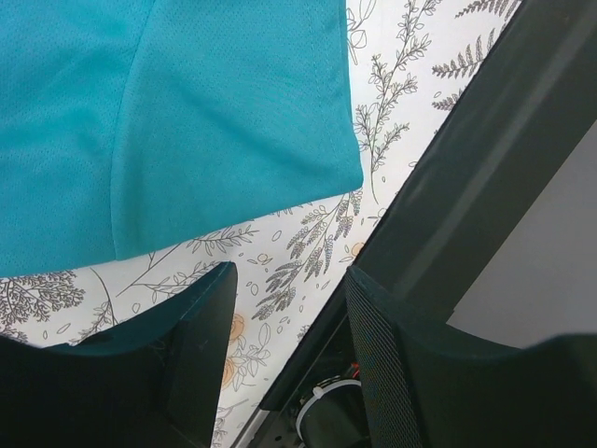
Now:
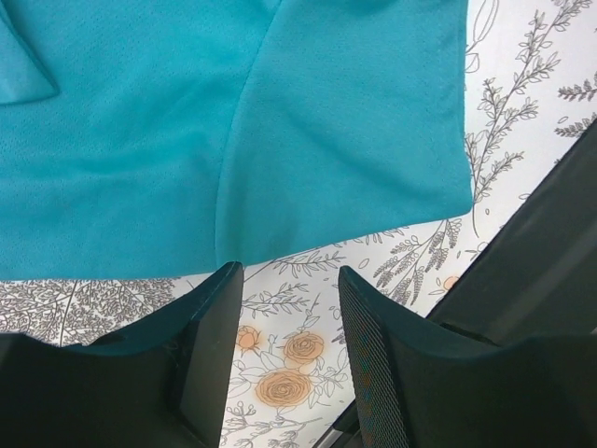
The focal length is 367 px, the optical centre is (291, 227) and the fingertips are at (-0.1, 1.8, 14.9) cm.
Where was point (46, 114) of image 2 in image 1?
out of view
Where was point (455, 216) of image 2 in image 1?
[350, 190]
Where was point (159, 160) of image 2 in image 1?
[39, 138]
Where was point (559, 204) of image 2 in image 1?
[440, 171]
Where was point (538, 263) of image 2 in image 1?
[429, 225]
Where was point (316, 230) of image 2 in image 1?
[220, 211]
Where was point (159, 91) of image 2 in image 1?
[35, 61]
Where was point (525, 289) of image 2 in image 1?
[421, 250]
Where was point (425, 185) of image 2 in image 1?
[321, 162]
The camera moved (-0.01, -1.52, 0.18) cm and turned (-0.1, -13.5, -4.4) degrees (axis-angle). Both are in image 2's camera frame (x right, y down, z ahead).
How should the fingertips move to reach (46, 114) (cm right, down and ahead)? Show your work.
Match in image 1: out of view, so can't triangulate
Estimated depth ≈ 15.8 cm
Right of the camera ≈ -10.7 cm
Down from the camera ≈ -4.9 cm
Offset = (right, down, depth) - fingertips = (-10.7, -4.9, 15.8) - (-0.1, 1.8, 14.9) = (-10.6, -6.7, 0.9) cm
Between the fingers? no
